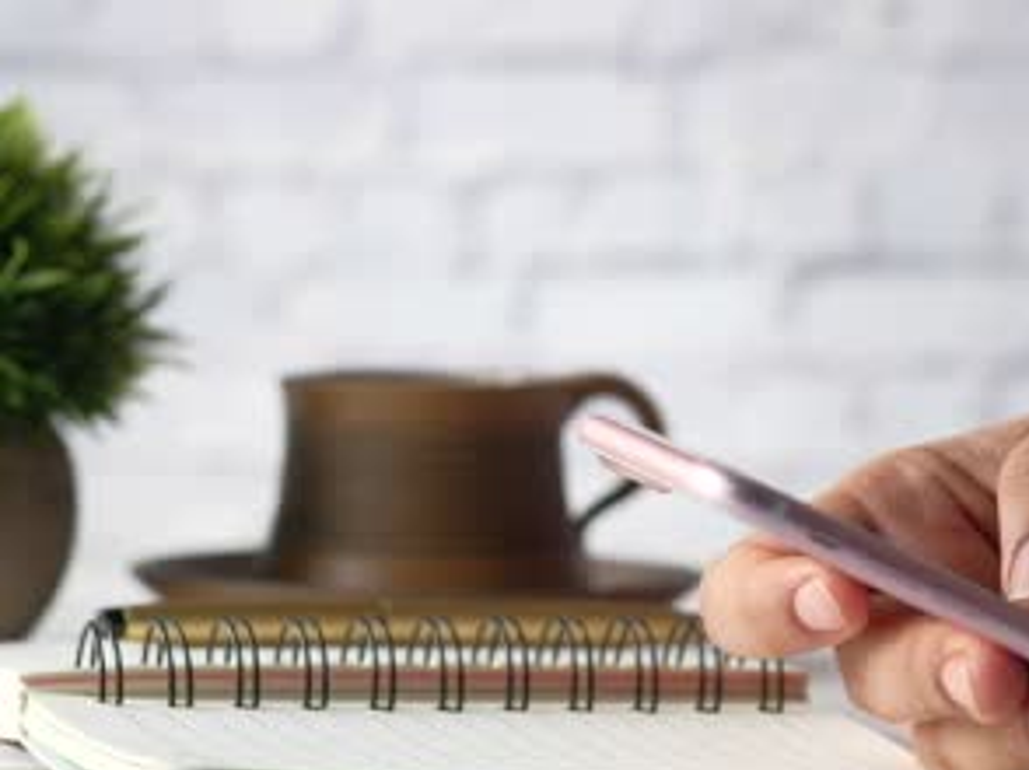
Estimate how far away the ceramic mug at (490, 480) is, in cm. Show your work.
Edges: (286, 424), (664, 430)
Actual size ~ 9.5 cm
Size in the image = sqrt((664 - 286)**2 + (430 - 424)**2) = 378 px
Focal length ~ 4330 px
Depth = focal length * actual size / size in the image = 4330 * 9.5 / 378 = 108.8 cm
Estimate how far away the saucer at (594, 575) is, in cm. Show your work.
Edges: (132, 575), (699, 575)
Actual size ~ 14.5 cm
Size in the image = 699 - 132 = 567 px
Depth = focal length * actual size / size in the image = 4330 * 14.5 / 567 = 110.7 cm
